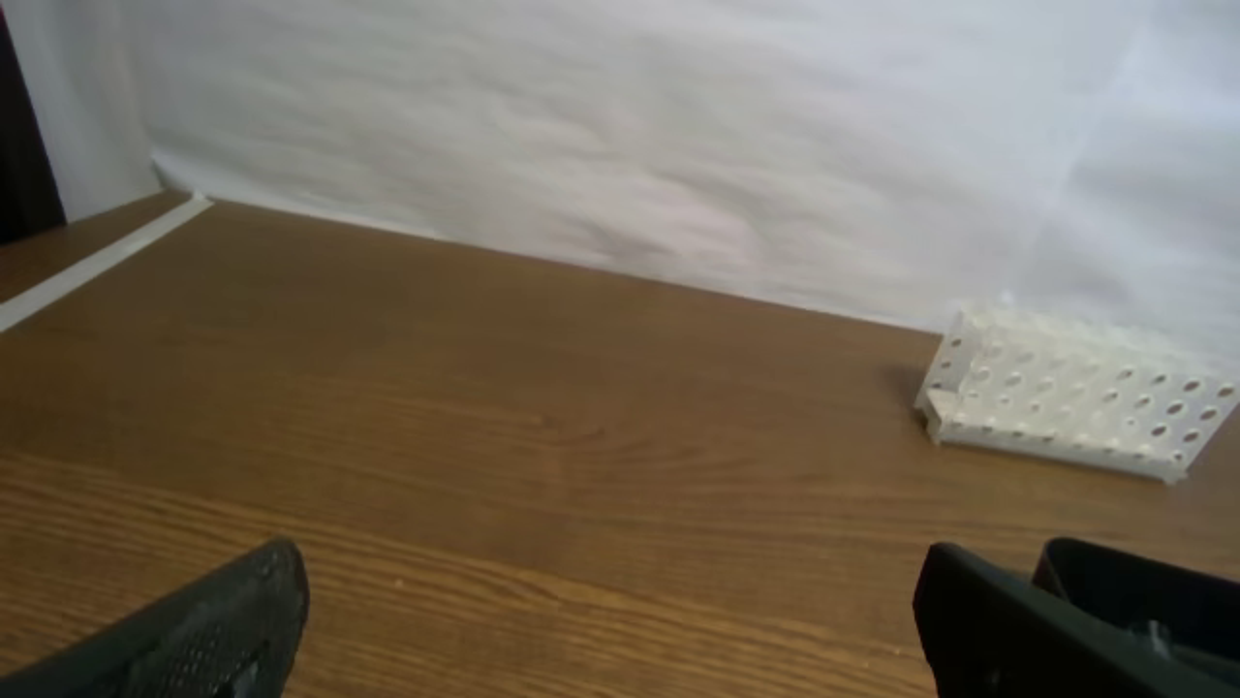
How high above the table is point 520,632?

0.0 inches.

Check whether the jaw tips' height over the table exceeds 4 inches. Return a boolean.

True.

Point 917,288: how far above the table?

1.6 inches.

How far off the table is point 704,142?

5.5 inches.

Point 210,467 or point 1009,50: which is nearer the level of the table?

Point 210,467.

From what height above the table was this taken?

10.0 inches.

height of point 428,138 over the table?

4.0 inches.

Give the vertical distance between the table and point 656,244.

1.4 inches.

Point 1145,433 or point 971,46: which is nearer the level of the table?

Point 1145,433.

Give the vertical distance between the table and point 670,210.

2.8 inches.

